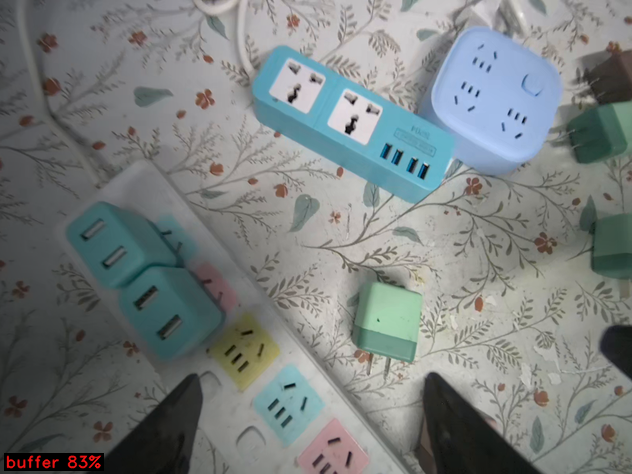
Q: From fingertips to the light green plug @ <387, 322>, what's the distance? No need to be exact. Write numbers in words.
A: Eleven centimetres.
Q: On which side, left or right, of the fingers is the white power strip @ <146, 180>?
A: Left.
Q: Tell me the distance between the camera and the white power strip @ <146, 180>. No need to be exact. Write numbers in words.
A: Nineteen centimetres.
